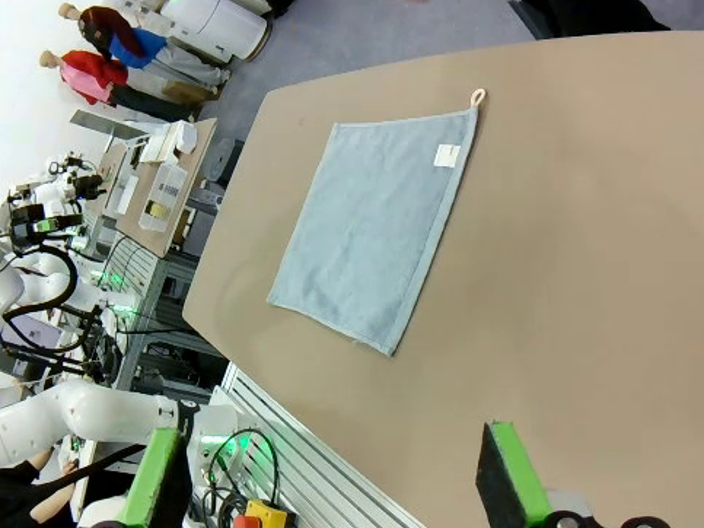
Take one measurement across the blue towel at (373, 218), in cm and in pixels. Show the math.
True size ~ 33.4 cm
Edge pixels: (331, 327), (411, 120)
Size in pixels = sqrt((411 - 331)**2 + (327 - 120)**2) = 222 px
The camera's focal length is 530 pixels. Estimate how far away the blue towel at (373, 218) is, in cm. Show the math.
Depth = focal length * true size / size in pixels = 530 * 33.4 / 222 = 79.7 cm
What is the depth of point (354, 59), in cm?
273.1
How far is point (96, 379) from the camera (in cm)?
227.3
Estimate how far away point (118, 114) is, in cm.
501.2
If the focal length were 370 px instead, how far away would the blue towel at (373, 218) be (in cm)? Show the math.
Depth = focal length * true size / size in pixels = 370 * 33.4 / 222 = 55.7 cm
